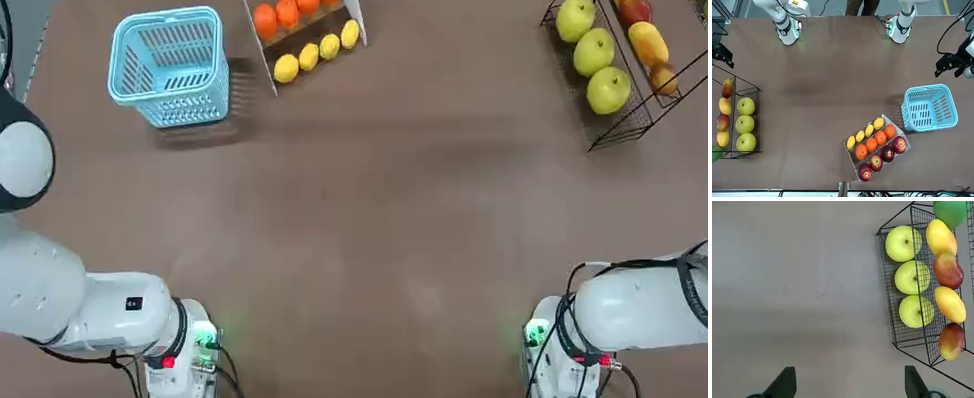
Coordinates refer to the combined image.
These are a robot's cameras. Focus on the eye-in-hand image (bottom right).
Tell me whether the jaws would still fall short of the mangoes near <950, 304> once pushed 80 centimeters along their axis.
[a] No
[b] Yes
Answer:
a
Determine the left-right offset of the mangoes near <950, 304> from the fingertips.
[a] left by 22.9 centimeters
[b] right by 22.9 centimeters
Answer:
b
